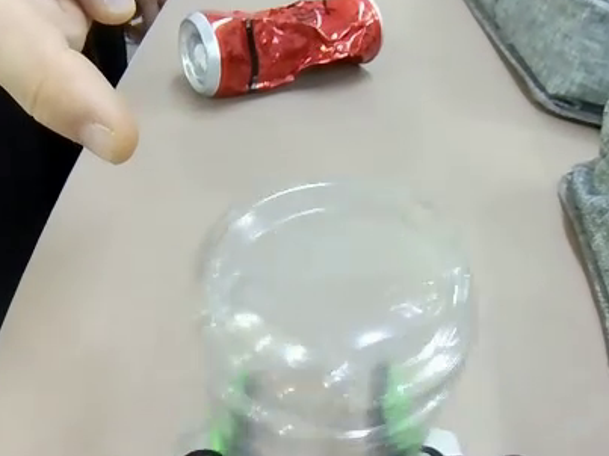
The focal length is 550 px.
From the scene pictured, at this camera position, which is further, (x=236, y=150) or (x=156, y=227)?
(x=236, y=150)

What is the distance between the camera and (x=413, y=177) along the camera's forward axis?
29.5 centimetres

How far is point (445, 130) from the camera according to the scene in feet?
1.09

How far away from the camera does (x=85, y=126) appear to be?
0.431 feet

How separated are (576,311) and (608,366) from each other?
3.2cm

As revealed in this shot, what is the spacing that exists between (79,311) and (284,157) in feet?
0.45

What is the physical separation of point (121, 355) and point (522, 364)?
0.543ft

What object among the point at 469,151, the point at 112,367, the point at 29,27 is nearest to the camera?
the point at 29,27

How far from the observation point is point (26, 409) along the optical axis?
177 mm

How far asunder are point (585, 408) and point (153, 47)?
0.35 m

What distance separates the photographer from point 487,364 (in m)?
0.22

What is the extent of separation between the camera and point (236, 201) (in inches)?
10.49

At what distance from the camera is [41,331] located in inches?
7.90

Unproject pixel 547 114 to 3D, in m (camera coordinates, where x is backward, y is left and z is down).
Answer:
(-0.368, -0.177, -0.084)

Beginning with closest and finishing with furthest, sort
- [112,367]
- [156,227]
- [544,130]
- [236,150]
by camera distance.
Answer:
[112,367] < [156,227] < [236,150] < [544,130]

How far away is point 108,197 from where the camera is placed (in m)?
0.26

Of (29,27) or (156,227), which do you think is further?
(156,227)

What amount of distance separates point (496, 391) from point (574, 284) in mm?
84

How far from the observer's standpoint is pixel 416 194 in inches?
11.21

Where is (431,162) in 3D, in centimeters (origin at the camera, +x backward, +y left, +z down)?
(-30.7, -7.3, -3.8)

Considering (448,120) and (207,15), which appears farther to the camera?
(448,120)

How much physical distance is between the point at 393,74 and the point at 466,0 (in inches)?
7.88

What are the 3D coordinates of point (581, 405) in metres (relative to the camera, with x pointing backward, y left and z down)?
(-0.205, -0.119, 0.074)
